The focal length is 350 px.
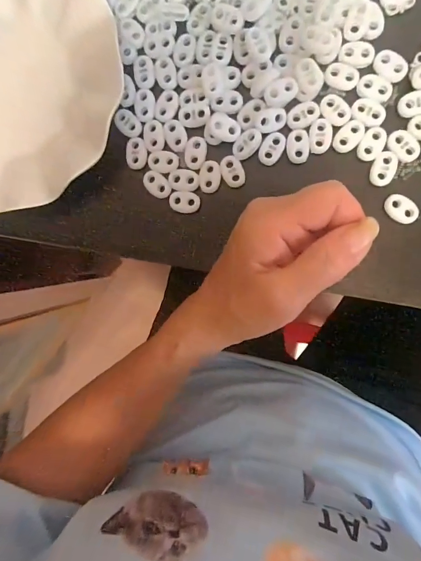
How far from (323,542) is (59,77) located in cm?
37.1

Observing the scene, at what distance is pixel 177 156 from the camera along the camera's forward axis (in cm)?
25.1

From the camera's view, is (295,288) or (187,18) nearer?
(295,288)

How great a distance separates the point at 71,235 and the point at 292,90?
0.676 feet

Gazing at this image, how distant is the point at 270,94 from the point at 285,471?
0.282 meters

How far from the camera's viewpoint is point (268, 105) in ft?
0.768

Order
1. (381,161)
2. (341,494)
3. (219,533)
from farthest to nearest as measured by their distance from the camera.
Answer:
(341,494) → (381,161) → (219,533)

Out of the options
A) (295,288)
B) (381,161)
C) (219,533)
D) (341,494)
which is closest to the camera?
(295,288)

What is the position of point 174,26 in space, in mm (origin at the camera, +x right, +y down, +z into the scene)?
(-26, -180, 245)

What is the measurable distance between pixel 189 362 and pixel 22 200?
6.66 inches

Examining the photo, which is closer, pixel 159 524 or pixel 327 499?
pixel 159 524

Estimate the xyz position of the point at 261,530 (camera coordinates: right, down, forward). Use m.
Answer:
(0.032, 0.155, 0.214)

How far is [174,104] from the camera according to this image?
0.247 meters

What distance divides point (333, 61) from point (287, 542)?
12.18 inches

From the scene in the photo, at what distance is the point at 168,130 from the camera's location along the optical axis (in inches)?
9.80

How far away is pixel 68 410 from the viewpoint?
27.1 centimetres

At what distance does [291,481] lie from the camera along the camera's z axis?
26.7 centimetres

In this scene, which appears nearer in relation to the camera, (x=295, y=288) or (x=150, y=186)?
(x=295, y=288)

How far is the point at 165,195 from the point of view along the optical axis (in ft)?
0.831

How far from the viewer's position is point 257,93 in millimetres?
235

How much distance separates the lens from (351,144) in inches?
9.21

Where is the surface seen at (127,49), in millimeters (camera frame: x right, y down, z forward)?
(-59, -165, 248)

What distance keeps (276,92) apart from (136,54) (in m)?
0.106
